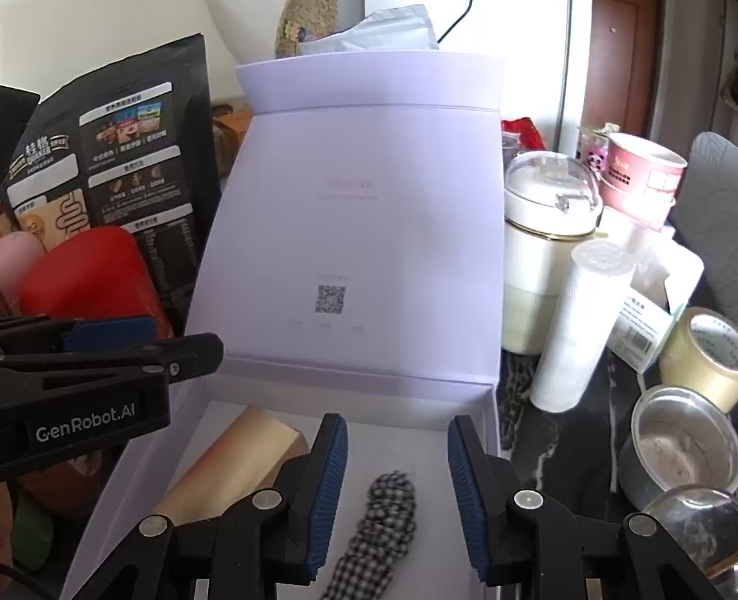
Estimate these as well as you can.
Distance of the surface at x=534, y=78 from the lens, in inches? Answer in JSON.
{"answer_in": 27.0}
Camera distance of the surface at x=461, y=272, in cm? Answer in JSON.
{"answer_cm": 24.6}
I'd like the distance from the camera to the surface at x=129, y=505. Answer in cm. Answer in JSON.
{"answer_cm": 18.8}
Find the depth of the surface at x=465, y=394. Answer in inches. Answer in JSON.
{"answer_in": 9.1}
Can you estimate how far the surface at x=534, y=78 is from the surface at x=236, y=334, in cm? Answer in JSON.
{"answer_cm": 79.8}
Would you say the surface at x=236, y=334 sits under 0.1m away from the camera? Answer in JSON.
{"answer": false}
